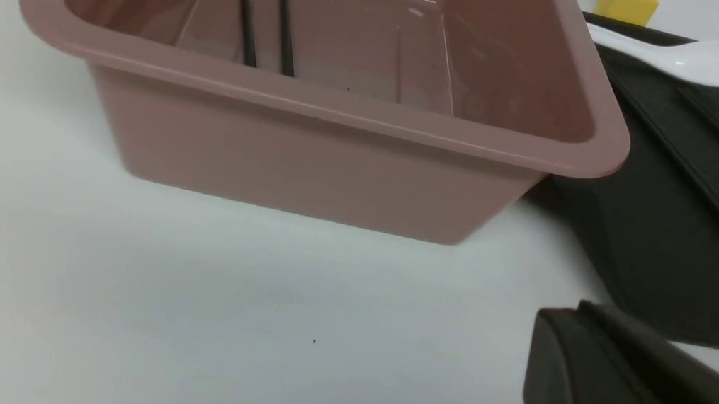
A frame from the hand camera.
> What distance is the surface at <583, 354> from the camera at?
About 9.9 cm.
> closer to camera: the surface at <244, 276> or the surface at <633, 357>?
The surface at <633, 357>.
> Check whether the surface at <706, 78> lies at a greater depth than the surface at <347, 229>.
Yes.
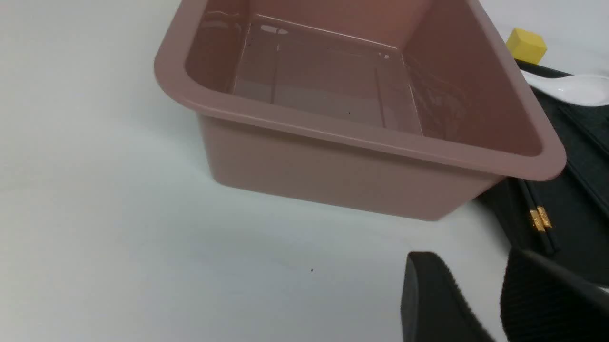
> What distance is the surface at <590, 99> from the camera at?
About 46.1 cm.
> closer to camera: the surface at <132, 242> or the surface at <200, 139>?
The surface at <132, 242>.
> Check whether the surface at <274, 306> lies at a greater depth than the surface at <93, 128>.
No.
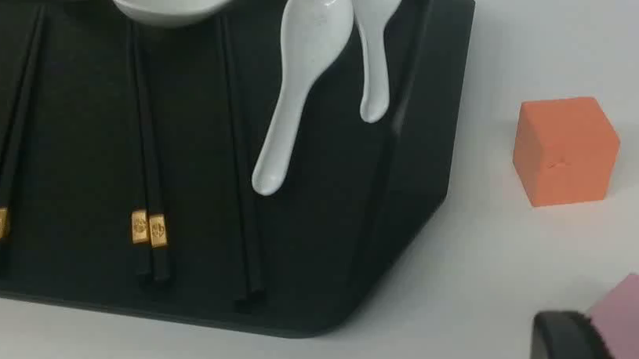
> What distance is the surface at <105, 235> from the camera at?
About 31.8 cm.
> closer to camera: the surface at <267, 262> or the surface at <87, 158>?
The surface at <267, 262>.
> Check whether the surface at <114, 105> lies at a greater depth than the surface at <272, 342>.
Yes.
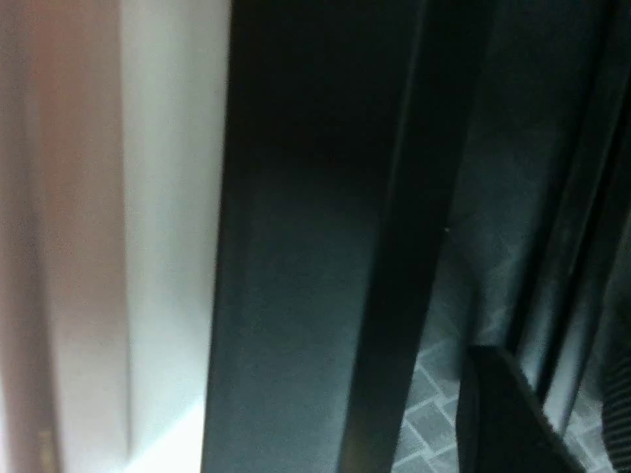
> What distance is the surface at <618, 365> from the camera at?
About 11.1 cm.
